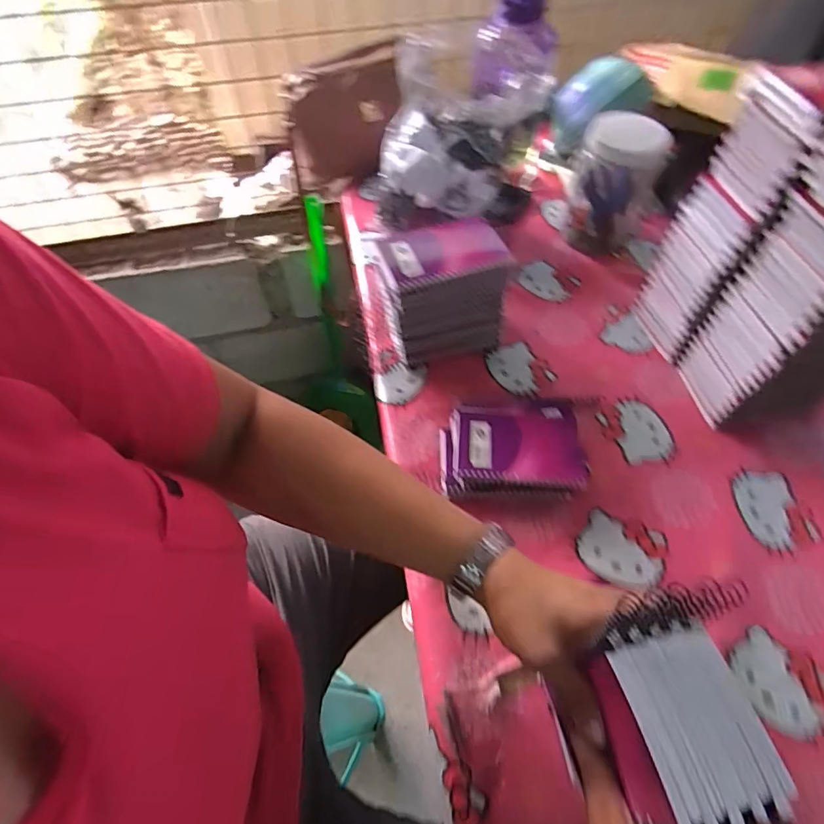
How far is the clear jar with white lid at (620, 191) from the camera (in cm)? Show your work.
Opposite edges: (640, 113), (582, 253)
Real size ≈ 21.5 cm
Size in pixels = √((640 - 582)² + (253 - 113)²) = 152 px
Focal length ≈ 480 px
Distance from the camera = focal length × real size / size in pixels = 480 × 21.5 / 152 = 67.9 cm
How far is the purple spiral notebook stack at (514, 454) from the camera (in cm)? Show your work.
Opposite edges: (439, 453), (584, 450)
Real size ≈ 15.7 cm
Size in pixels = √((584 - 439)² + (453 - 450)²) = 145 px
Distance from the camera = focal length × real size / size in pixels = 480 × 15.7 / 145 = 52.0 cm
